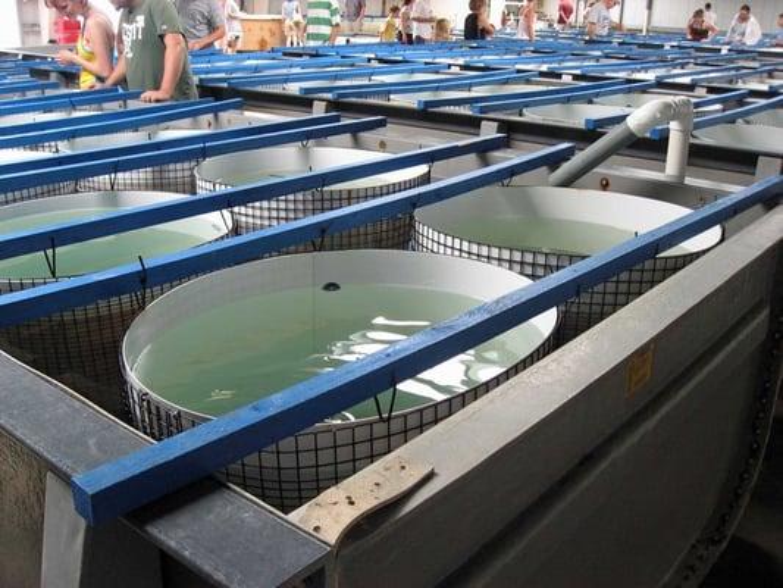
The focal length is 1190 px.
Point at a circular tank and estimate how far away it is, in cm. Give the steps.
Position in the image: (310, 341)
Edge pixels: (128, 379), (554, 321)
Apparent size = √((554 − 128)² + (379 − 321)²) = 430 px
Real size ≈ 99.2 cm
Distance = focal length × real size / apparent size = 1190 × 99.2 / 430 = 274.5 cm
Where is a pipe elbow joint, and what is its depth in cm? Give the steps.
Position in the image: (661, 115)
Edge pixels: (626, 122), (692, 108)
Apparent size = √((692 − 626)² + (122 − 108)²) = 67 px
Real size ≈ 20.5 cm
Distance = focal length × real size / apparent size = 1190 × 20.5 / 67 = 364.1 cm
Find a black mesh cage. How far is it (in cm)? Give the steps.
Position in the image: (318, 443)
Edge pixels: (138, 428), (553, 346)
Apparent size = √((553 − 138)² + (428 − 346)²) = 423 px
Real size ≈ 79.3 cm
Distance = focal length × real size / apparent size = 1190 × 79.3 / 423 = 223.1 cm
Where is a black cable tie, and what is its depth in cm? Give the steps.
Position in the image: (391, 406)
Edge pixels: (381, 421), (395, 381)
Apparent size = √((395 − 381)² + (421 − 381)²) = 42 px
Real size ≈ 8.0 cm
Distance = focal length × real size / apparent size = 1190 × 8.0 / 42 = 226.7 cm
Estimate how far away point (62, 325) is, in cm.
273.7
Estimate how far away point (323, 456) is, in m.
2.232
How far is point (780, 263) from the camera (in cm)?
312.0
